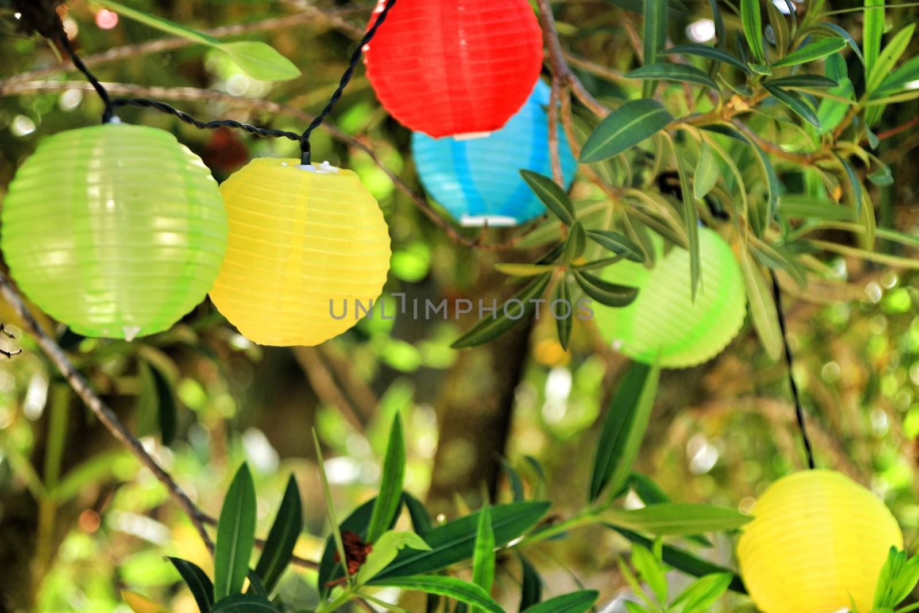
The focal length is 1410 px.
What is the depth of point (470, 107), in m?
0.623
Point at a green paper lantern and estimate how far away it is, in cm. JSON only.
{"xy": [675, 305], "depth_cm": 68.1}
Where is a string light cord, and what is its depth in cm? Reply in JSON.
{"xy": [790, 371], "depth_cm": 71.9}
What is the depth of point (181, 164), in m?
0.539
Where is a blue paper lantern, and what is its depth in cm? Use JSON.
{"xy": [493, 167], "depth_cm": 69.3}
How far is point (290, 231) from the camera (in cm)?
57.1
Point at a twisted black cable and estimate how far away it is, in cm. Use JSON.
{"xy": [208, 124], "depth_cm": 57.4}
